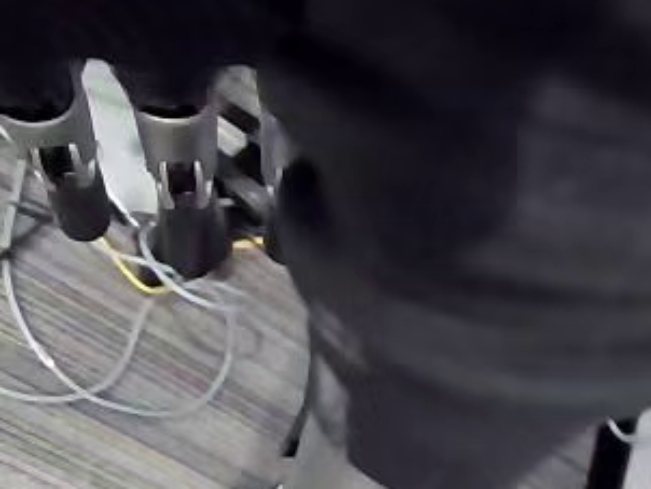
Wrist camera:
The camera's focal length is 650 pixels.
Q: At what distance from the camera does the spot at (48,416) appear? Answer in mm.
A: 555 mm
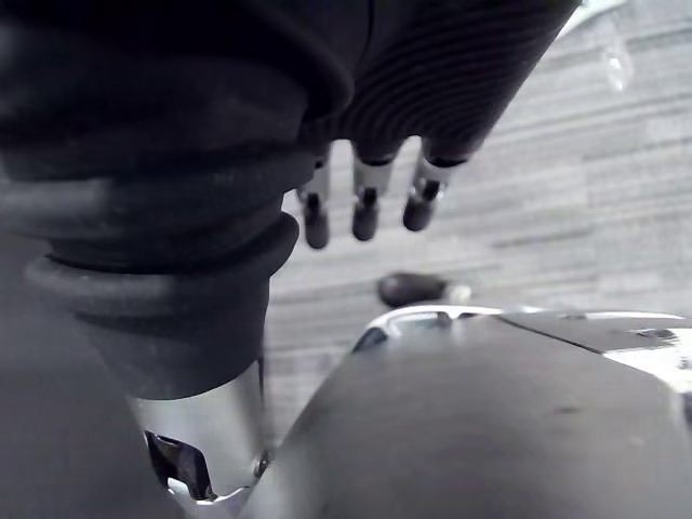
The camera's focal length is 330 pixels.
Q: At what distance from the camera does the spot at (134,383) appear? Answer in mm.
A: 67 mm
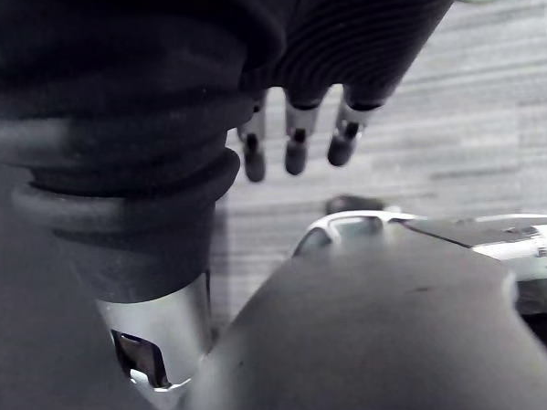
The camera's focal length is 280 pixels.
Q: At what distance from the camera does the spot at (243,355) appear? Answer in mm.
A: 96 mm
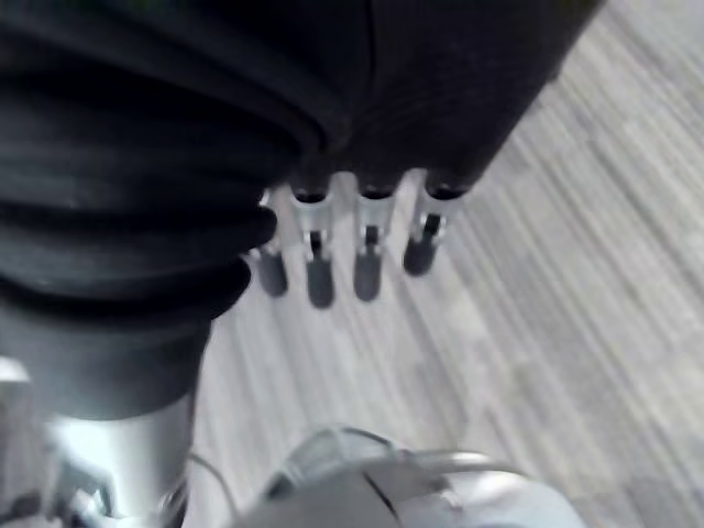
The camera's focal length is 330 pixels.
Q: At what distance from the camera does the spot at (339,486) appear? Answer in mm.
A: 207 mm
